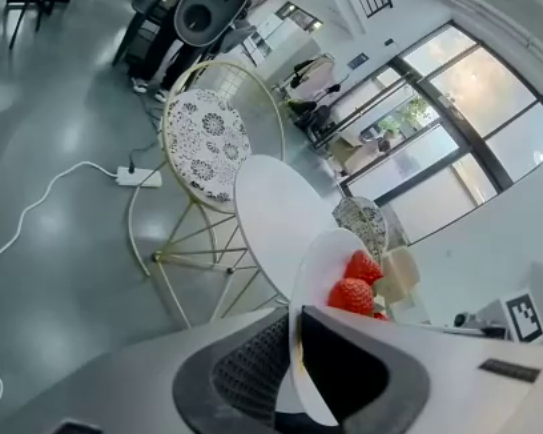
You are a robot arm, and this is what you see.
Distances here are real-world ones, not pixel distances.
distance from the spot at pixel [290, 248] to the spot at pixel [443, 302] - 11.9 feet
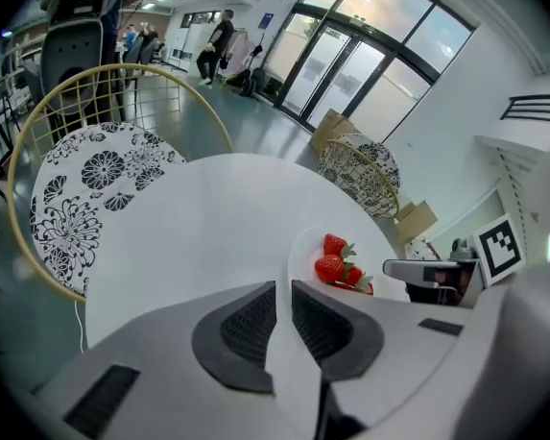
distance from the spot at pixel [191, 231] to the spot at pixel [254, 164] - 0.5 feet
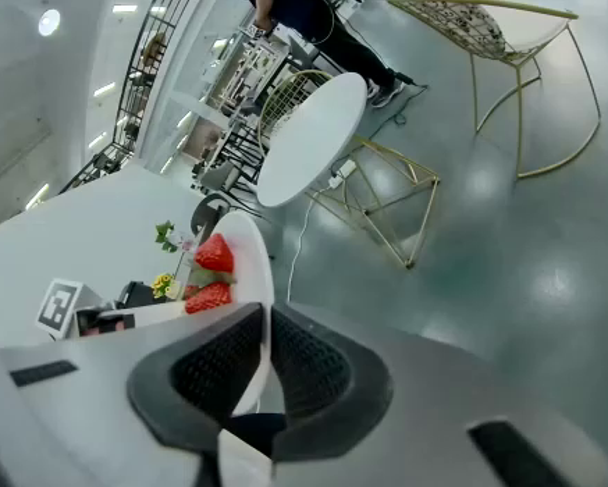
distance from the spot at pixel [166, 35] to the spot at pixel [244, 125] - 10.7 feet
